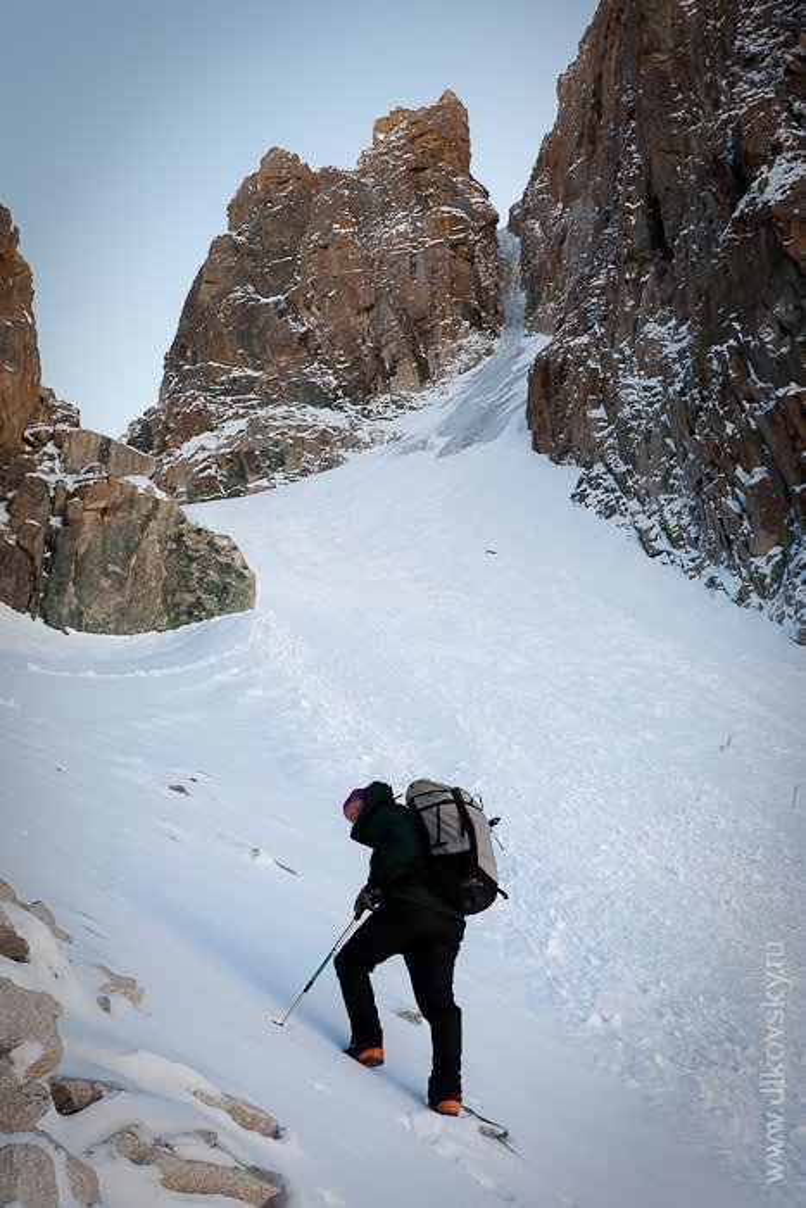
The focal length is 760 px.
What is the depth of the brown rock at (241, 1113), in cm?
276.4
